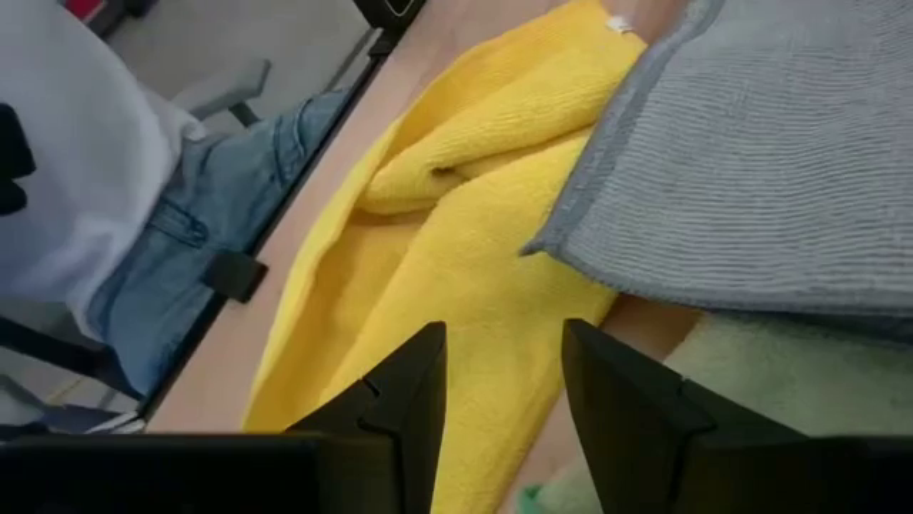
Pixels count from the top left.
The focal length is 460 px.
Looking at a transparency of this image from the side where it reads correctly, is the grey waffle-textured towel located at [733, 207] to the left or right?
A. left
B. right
B
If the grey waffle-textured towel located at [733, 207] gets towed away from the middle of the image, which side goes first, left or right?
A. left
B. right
B
